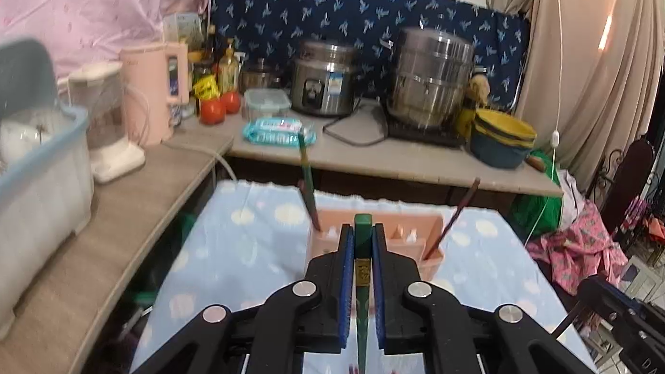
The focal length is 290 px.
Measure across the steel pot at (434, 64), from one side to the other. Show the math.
True span ≈ 23.9 cm
Opposite edges: (395, 71), (465, 88)
Span in pixels = √((465 − 395)² + (88 − 71)²) = 72 px
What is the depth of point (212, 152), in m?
0.617
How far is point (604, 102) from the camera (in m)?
1.021
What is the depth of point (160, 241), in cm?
43.1
